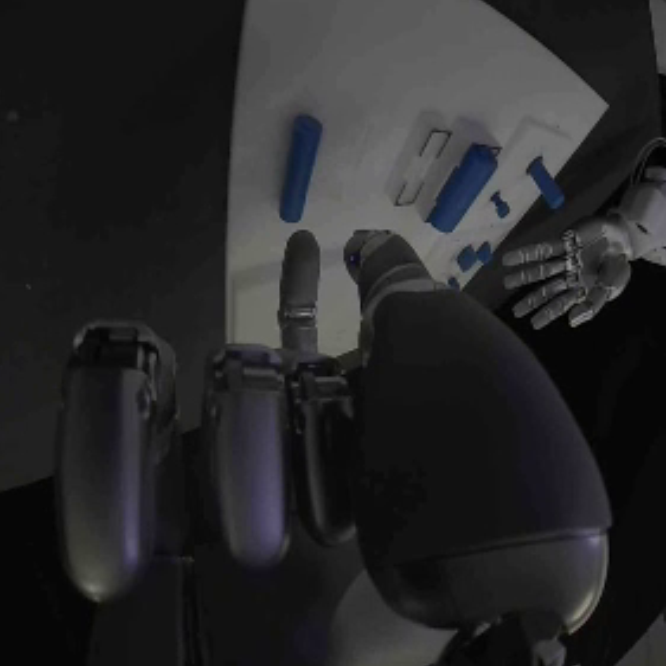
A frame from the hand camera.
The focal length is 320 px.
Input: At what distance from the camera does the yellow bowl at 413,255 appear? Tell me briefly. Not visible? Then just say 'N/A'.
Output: N/A
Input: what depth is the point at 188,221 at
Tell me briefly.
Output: The camera is 0.162 m from the point at 188,221.
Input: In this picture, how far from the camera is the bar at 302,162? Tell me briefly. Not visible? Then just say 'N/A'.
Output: That's 0.142 m.
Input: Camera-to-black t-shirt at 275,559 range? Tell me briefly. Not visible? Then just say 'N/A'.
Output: N/A
